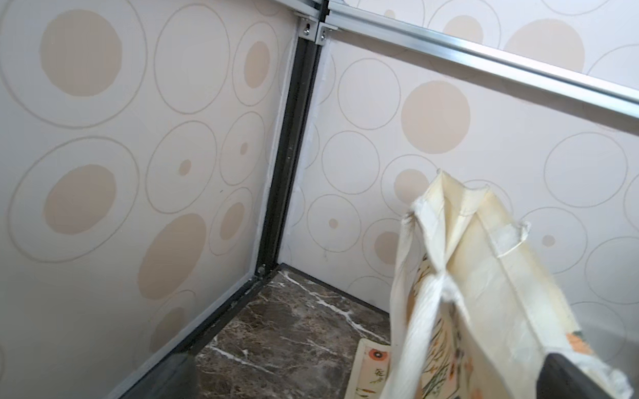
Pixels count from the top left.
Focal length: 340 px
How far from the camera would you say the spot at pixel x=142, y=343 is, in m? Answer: 0.463
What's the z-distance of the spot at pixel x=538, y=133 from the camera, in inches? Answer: 17.9
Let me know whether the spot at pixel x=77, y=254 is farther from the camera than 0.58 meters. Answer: No.
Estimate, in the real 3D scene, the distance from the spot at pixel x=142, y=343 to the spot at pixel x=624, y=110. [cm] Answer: 65.5
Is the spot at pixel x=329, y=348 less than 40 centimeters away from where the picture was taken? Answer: No.
